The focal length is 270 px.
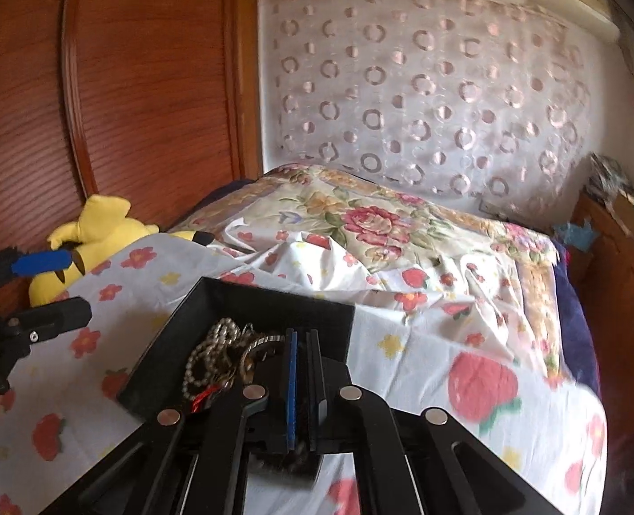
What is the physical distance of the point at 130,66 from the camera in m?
0.55

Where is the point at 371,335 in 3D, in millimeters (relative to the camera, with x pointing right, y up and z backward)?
(50, -71, -242)

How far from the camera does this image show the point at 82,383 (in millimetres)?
166

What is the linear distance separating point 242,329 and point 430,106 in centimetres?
182.3

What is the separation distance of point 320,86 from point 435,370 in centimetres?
200.2

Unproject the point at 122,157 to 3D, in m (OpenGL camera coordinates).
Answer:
(-0.612, 0.332, -0.672)

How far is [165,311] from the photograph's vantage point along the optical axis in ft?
0.83

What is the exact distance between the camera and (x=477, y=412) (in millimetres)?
171

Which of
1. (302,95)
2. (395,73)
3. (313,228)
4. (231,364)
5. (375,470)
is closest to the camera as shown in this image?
(375,470)

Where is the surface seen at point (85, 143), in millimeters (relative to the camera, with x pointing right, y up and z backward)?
(-656, 342, -524)

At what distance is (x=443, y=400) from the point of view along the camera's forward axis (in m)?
0.18

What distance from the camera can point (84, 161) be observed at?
54.0 centimetres

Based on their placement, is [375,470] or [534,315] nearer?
[375,470]

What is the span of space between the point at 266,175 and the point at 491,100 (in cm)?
147.9

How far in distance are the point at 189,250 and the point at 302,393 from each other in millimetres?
320

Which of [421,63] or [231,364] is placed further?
[421,63]

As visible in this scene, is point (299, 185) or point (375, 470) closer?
point (375, 470)

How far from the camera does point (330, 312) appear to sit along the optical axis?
19.5cm

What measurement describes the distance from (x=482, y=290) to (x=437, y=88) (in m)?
1.41

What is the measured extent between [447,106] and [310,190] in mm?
1167

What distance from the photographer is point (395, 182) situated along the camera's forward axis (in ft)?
6.17

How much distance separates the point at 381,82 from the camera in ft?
5.00

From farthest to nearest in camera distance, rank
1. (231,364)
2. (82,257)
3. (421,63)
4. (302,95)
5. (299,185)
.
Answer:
(302,95)
(421,63)
(299,185)
(82,257)
(231,364)
